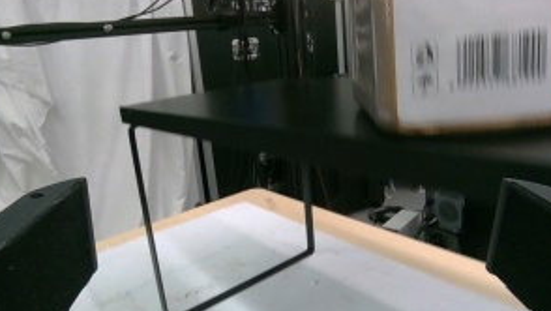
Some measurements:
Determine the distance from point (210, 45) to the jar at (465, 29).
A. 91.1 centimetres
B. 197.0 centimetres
B
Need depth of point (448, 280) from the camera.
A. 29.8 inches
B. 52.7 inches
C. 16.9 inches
C
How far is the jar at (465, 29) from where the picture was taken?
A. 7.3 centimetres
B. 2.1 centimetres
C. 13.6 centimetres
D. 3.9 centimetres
C
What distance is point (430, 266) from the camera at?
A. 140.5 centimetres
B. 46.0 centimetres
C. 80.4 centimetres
B
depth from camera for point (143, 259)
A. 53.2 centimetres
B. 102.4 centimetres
A
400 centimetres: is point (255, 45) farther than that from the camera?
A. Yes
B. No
B
